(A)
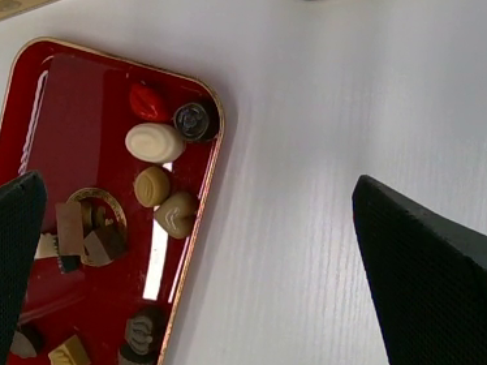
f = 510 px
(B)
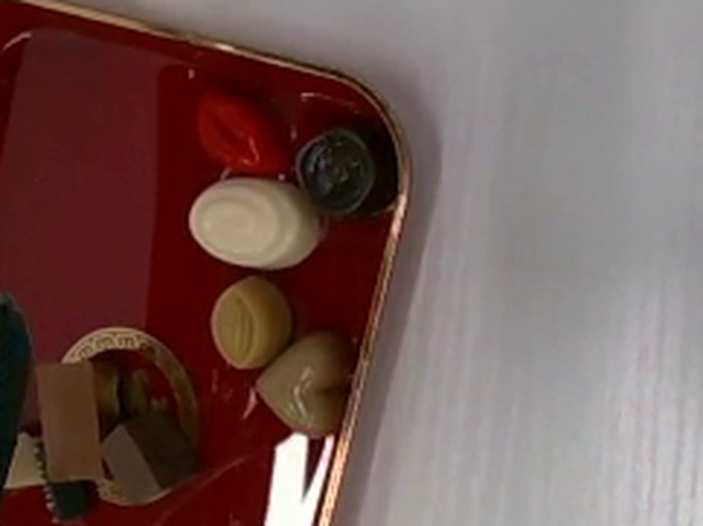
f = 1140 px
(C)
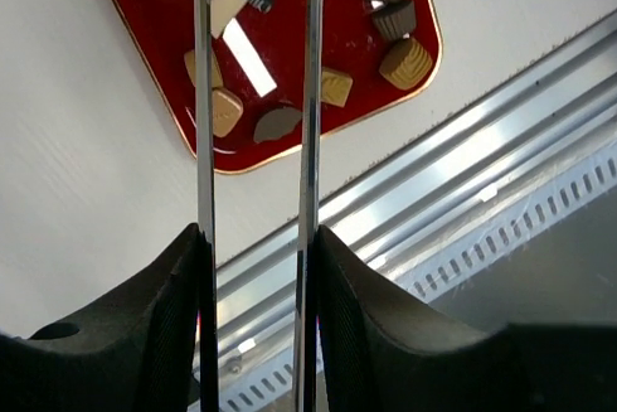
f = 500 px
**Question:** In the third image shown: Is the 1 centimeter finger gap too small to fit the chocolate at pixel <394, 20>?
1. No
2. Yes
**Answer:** 2. Yes

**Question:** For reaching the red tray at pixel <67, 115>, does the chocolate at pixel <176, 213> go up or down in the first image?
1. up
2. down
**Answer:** 1. up

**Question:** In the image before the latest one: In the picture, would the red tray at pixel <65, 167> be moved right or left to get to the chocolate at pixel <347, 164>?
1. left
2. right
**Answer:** 2. right

